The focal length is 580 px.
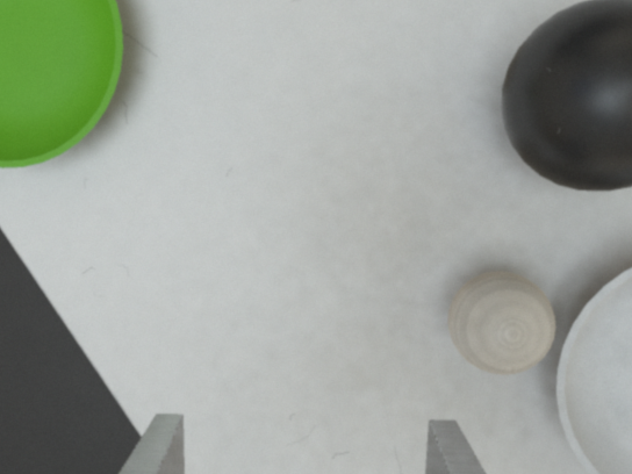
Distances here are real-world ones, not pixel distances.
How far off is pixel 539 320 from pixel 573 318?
44 mm

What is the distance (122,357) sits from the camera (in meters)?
0.264

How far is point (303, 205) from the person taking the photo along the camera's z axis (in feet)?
0.825

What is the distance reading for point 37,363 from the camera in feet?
3.540

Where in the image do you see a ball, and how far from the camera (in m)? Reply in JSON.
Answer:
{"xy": [501, 323], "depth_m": 0.209}

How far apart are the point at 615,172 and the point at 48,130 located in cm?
22.4

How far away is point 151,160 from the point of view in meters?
0.256

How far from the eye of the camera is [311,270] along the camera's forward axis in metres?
0.253

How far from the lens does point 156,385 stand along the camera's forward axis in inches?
10.37

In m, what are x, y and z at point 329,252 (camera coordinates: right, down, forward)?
(0.006, 0.007, 0.252)

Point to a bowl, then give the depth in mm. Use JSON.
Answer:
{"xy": [22, 55], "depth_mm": 253}

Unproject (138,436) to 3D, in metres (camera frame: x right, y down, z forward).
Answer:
(-0.329, 0.370, 1.072)

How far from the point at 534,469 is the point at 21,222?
0.830 ft

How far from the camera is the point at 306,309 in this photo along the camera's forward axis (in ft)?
0.836

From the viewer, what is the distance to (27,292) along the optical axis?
1.070 m

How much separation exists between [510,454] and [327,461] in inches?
3.13
